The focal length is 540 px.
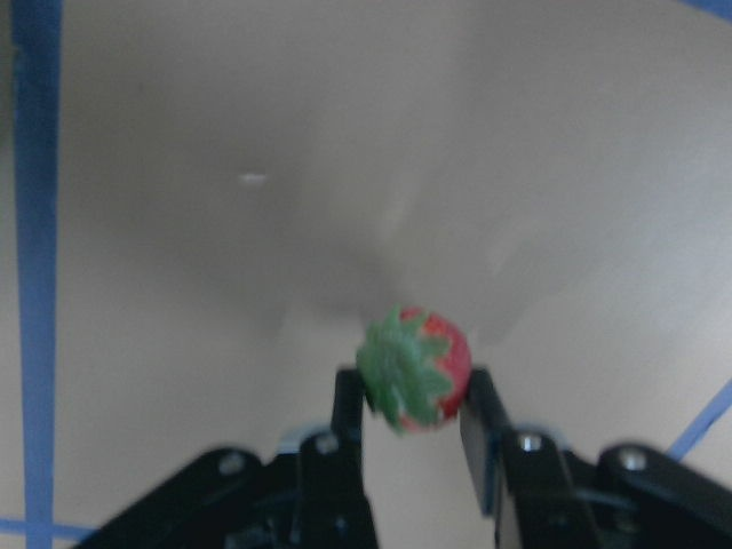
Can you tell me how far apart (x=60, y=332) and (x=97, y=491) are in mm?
75

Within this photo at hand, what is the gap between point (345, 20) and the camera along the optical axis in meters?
0.12

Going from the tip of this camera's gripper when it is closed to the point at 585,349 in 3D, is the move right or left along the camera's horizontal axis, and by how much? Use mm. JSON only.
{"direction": "right", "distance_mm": 58}

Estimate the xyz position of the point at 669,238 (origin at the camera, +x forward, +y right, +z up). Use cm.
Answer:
(15.6, 8.6, 1.0)

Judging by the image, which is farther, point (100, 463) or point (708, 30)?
point (100, 463)

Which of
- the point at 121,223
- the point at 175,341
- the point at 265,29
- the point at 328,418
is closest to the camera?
the point at 265,29

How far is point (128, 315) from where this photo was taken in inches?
6.06

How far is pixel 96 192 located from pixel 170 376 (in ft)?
0.21

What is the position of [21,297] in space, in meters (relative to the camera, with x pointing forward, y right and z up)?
(0.148, -0.098, -0.007)

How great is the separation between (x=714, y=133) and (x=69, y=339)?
188 mm

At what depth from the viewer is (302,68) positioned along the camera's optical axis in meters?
0.12

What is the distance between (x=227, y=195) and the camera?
13.6 cm

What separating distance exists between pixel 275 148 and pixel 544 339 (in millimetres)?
104

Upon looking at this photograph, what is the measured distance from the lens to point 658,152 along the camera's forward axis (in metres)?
0.14

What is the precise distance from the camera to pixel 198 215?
13.9cm

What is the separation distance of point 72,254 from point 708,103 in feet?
0.55

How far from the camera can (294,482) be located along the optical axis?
99 millimetres

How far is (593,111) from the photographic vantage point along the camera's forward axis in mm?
132

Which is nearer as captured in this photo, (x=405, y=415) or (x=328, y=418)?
(x=405, y=415)

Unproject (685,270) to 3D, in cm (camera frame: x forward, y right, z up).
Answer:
(16.3, 9.5, 0.1)

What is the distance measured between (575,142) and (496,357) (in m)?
0.07

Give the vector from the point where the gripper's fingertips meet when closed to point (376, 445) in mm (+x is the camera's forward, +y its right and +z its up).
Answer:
(36, -11, -24)

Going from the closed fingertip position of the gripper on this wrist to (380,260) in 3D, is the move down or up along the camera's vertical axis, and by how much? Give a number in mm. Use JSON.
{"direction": "up", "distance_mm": 42}

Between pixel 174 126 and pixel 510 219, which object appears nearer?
pixel 174 126

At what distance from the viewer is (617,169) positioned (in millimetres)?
142

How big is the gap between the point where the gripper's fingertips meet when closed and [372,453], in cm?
4.9

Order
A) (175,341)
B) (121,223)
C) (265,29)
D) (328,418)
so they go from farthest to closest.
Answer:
(328,418)
(175,341)
(121,223)
(265,29)
